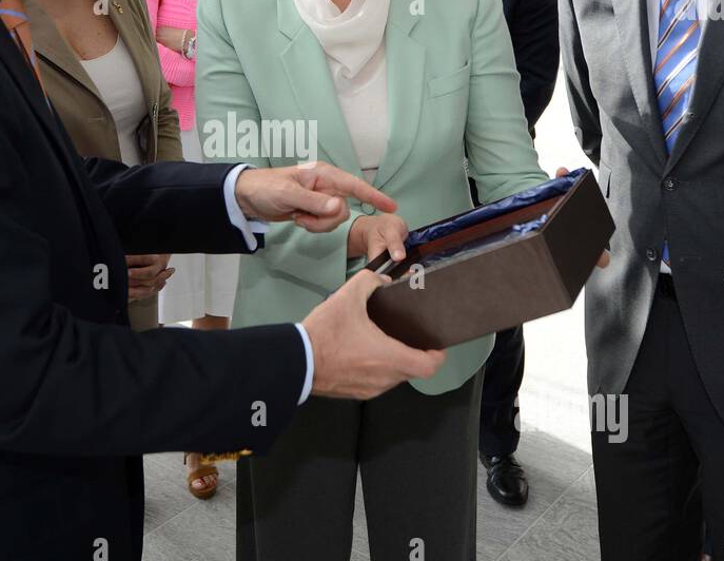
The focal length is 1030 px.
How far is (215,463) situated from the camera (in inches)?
143

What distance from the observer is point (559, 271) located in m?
1.43

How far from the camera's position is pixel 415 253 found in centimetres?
168

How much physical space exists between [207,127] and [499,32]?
2.01 feet

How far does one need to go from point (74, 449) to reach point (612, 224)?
94 cm

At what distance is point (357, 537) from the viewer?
132 inches

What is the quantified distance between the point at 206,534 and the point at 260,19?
184 cm

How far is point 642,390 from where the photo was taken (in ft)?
7.25

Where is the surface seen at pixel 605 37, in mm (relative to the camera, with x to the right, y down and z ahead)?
(492, -494, 2119)

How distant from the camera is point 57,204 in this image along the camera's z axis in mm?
1197

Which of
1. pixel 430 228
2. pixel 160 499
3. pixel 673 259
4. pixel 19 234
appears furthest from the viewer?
pixel 160 499

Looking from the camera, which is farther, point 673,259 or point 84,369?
point 673,259

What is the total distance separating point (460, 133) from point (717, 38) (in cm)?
49

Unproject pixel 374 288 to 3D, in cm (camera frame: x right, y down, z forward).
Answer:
(2, 1, 140)

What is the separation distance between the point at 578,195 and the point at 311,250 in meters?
0.60

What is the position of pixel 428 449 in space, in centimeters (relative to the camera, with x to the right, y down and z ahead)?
(13, 33, 209)

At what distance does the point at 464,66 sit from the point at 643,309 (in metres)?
0.60

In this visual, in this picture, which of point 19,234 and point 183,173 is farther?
point 183,173

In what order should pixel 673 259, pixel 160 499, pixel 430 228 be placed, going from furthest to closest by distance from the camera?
pixel 160 499 → pixel 673 259 → pixel 430 228

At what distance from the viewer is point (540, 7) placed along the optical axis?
3.62 meters

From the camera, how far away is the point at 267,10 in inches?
79.1

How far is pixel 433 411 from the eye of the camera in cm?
208
